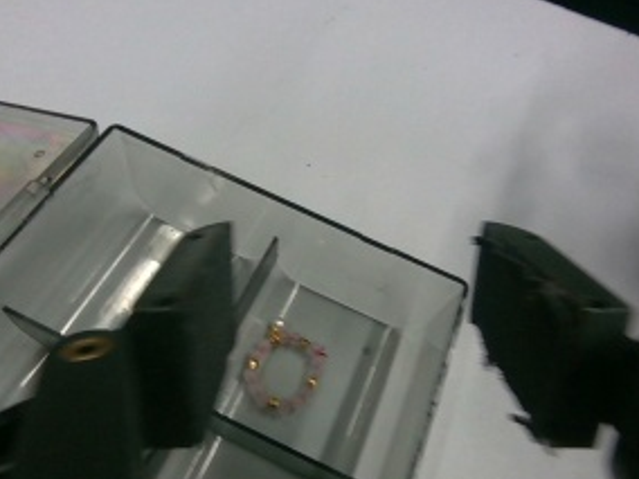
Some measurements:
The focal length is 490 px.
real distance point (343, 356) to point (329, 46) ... 170 mm.
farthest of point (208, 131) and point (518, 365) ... Point (208, 131).
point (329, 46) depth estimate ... 262 mm.
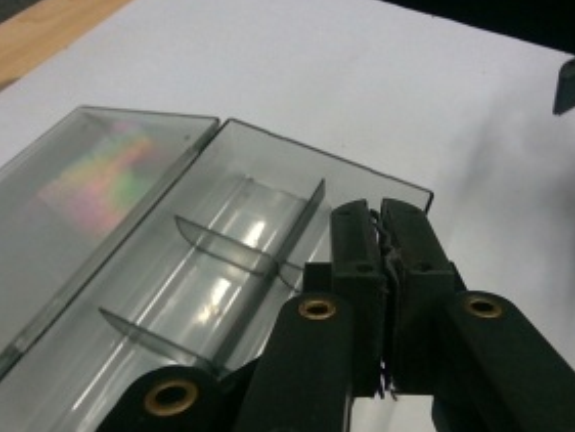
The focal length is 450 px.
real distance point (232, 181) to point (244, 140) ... 32 mm.
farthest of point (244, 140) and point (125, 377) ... Point (244, 140).
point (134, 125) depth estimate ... 319 mm.
